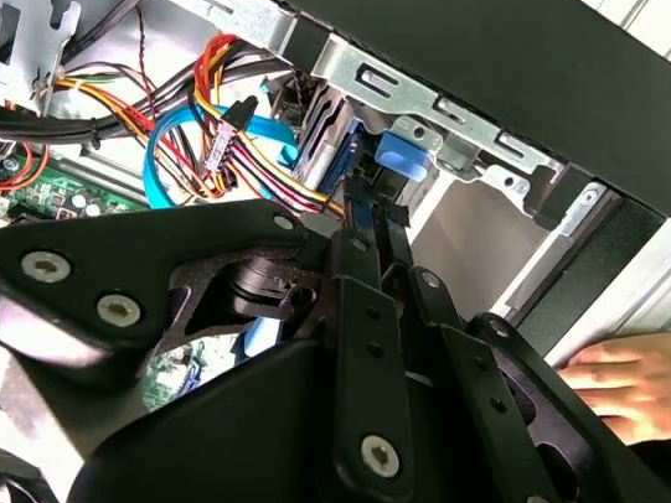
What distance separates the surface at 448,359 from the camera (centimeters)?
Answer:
Approximately 9.4 centimeters.
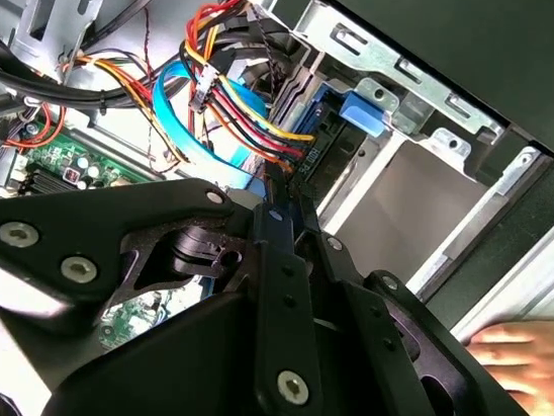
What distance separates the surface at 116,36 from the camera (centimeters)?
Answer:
Approximately 27.7 centimeters.
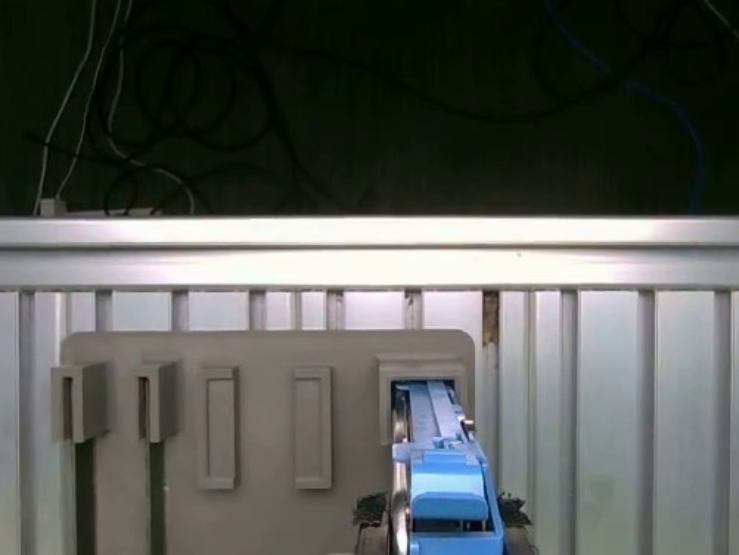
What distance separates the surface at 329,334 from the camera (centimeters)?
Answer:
Approximately 29.1 centimeters.
